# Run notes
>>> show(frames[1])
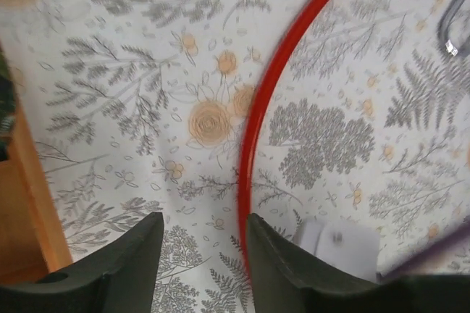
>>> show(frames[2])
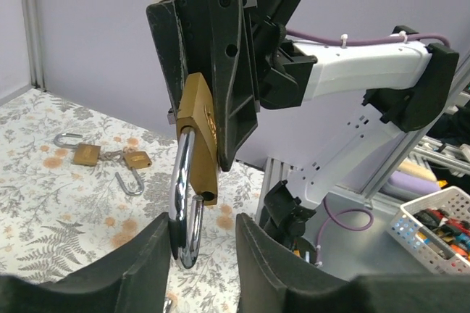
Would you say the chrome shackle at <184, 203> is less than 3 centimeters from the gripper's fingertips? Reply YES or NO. YES
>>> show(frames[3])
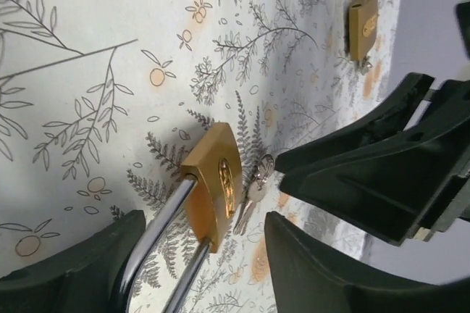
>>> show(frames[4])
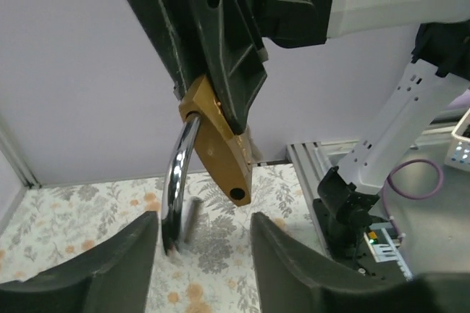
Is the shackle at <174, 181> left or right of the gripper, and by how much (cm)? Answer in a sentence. The arm's lateral step to align the jaws with the shackle at <174, 181> is 1.1 centimeters left.
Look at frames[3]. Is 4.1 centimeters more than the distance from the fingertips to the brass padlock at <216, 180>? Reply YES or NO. YES
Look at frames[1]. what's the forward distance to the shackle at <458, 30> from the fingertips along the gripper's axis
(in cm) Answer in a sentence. Looking down the gripper's axis, the fingertips are behind the shackle at <458, 30> by 27.9 centimeters.
